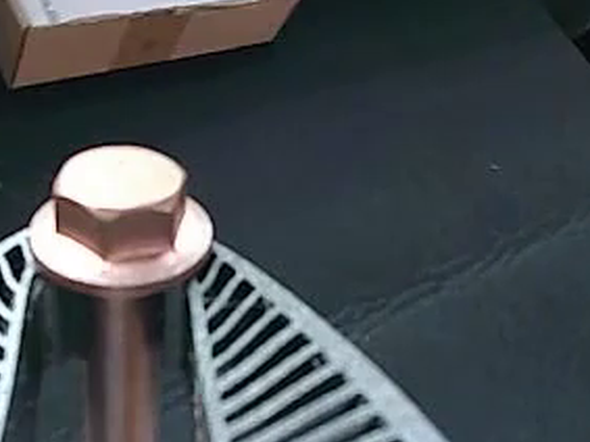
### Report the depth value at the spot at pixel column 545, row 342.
~63.6 centimetres

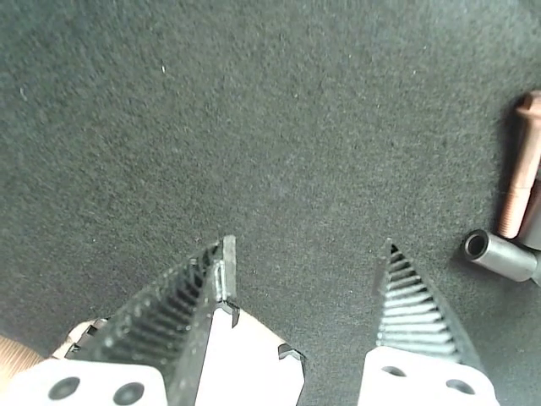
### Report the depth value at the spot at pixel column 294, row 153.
~21.2 centimetres

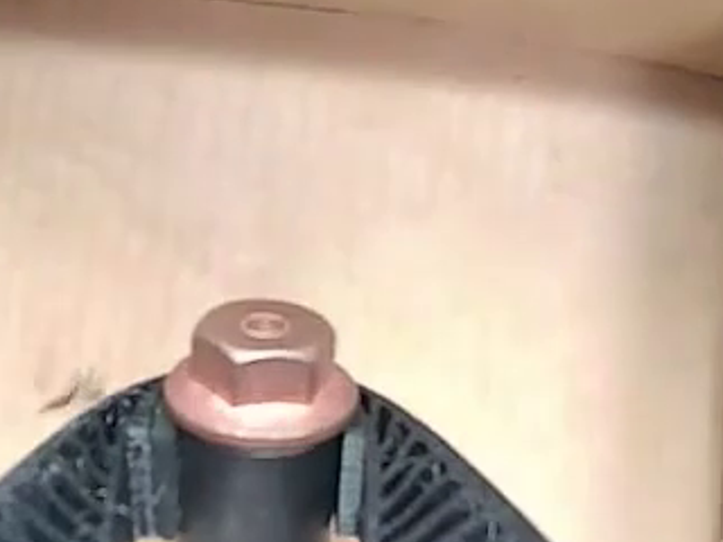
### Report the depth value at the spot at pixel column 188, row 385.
~11.7 centimetres

